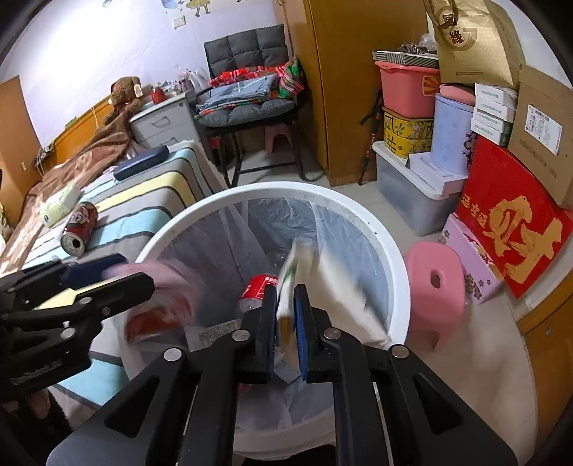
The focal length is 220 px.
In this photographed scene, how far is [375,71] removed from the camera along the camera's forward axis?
2.039 ft

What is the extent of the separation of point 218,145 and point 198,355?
4.408 ft

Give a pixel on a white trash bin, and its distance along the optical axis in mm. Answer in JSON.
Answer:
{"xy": [390, 251], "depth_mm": 145}

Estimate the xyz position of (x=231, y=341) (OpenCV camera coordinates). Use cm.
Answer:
(-1.8, 3.7, 7.2)

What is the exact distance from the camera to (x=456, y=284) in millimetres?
421

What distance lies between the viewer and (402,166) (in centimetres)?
68.6

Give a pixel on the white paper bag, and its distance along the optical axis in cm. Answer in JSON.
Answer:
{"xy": [344, 286], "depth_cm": 13.1}

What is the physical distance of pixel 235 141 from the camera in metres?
1.302

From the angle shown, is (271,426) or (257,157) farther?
(257,157)

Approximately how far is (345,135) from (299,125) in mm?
413

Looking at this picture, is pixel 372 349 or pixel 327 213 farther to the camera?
pixel 327 213

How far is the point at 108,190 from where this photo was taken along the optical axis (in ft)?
1.191

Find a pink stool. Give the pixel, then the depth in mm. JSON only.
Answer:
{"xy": [435, 279], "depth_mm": 464}

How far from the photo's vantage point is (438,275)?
18.32 inches

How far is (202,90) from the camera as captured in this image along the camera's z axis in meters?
0.875

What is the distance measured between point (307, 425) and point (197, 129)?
127.3 centimetres

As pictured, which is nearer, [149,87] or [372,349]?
[372,349]

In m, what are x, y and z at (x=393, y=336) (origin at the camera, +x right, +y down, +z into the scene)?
(0.064, 0.057, 0.105)

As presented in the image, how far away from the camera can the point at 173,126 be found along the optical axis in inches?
38.68

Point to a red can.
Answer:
[79,226]

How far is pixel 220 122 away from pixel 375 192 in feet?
2.465
